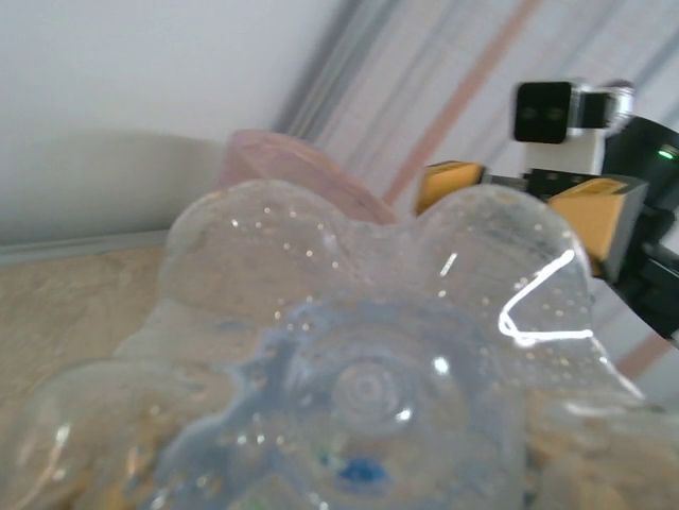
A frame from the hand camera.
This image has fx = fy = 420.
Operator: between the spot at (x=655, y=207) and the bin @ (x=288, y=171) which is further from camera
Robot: the bin @ (x=288, y=171)
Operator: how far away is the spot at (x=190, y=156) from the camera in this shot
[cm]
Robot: 82.4 centimetres
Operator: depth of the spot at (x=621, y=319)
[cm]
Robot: 70.2 centimetres
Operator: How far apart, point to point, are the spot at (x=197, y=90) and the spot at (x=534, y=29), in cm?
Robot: 59.7 centimetres
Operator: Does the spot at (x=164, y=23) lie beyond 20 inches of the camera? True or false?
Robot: true
